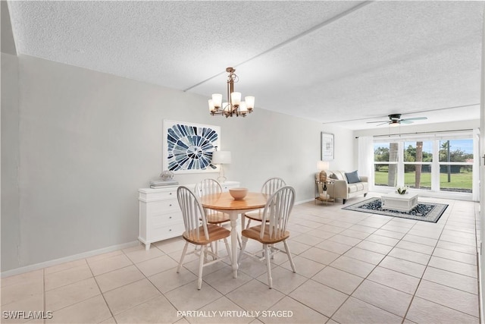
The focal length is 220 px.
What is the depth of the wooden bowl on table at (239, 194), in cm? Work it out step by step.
Endpoints: (228, 191), (247, 191)
True size: about 22.2 cm
Size in the image = 247 - 228 = 19 px
Distance from the camera = focal length * true size / size in the image = 220 * 22.2 / 19 = 257.1 cm
